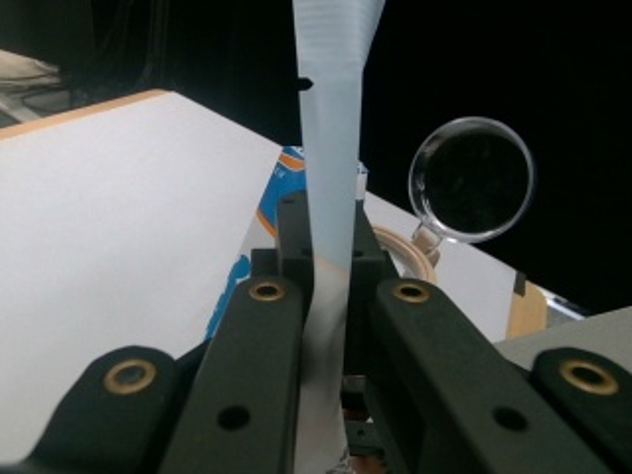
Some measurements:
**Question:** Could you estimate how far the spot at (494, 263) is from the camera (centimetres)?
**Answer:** 49.7

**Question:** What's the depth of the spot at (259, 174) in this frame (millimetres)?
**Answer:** 491

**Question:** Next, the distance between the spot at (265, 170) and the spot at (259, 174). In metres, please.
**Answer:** 0.012

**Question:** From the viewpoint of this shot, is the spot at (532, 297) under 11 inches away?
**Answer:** no

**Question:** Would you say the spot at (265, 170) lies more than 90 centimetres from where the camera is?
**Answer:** no

